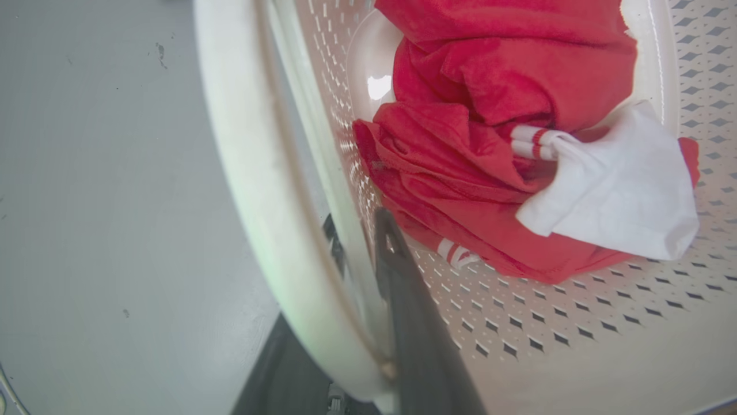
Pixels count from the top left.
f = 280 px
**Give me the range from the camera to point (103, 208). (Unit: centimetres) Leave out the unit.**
39.6

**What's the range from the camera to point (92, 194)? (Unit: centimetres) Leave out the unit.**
39.5

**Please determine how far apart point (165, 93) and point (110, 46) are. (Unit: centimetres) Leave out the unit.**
16.7

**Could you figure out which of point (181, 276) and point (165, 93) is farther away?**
point (181, 276)

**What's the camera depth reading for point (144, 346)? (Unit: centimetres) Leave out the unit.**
44.7

